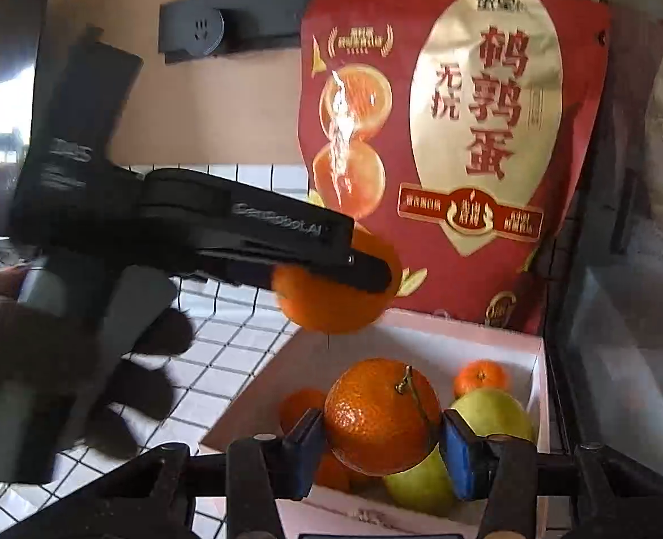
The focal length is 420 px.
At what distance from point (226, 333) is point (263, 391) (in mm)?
185

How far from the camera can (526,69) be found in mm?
276

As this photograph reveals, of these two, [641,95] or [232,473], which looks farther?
[641,95]

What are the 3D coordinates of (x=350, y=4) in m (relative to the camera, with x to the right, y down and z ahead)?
(0.009, -0.249, 0.339)

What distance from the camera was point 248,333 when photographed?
45.6 centimetres

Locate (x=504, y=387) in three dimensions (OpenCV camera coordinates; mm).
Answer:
(139, 94, 311)

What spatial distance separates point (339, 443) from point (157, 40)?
56.6 centimetres

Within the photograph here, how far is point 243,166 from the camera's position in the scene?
0.505m

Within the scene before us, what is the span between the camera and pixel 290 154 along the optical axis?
1.592 ft

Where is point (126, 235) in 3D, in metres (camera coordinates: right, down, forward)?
(-0.080, -0.015, 0.150)

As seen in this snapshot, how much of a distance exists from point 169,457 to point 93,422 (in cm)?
9.8

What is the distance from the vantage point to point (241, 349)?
1.409 feet

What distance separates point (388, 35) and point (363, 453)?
33.3cm

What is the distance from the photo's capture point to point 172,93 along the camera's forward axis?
50.1cm

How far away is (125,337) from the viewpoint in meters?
0.163

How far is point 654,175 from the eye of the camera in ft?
0.805

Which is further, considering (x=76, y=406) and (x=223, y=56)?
(x=223, y=56)

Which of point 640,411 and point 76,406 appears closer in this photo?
point 76,406

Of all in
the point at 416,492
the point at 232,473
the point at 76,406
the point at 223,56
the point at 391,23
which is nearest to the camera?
the point at 232,473

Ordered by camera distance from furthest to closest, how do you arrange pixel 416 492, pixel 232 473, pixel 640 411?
pixel 416 492 → pixel 640 411 → pixel 232 473

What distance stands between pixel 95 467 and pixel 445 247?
34.1cm

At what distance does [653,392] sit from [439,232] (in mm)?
210

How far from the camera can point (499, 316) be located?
13.35 inches
